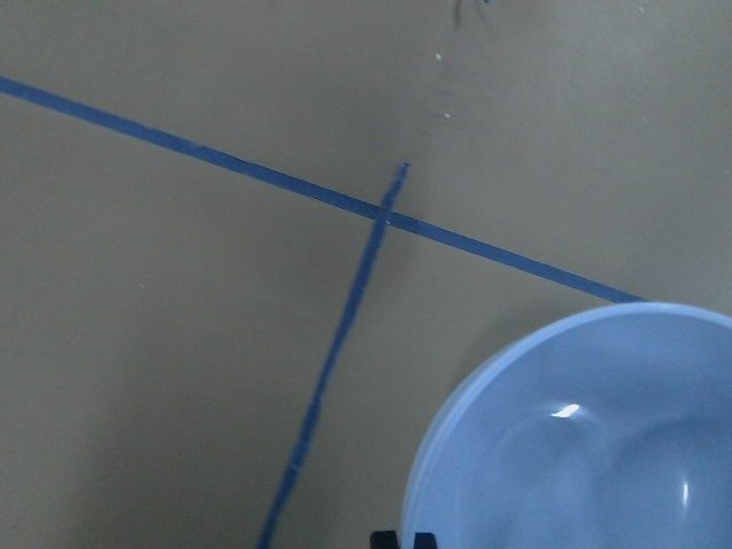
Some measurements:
<question>Give the depth of the surface at 40,351 relative to the camera. (in cm)</question>
<answer>33.8 centimeters</answer>
<question>For this image, determine the depth of the surface at 342,89. (in cm)</question>
<answer>36.0 centimeters</answer>
<question>depth of the surface at 405,262
(in cm)</question>
<answer>36.6 centimeters</answer>
<question>Let me know the depth of the surface at 621,246. (in cm)</question>
<answer>38.8 centimeters</answer>
<question>So how far away from us is the surface at 154,294 in this picture? (in cm)</question>
<answer>34.6 centimeters</answer>
<question>How far does the surface at 8,343 lie from the point of view of this shot? (in cm)</question>
<answer>33.5 centimeters</answer>
<question>What distance separates the surface at 348,254 from the camera? (in cm)</question>
<answer>36.1 centimeters</answer>
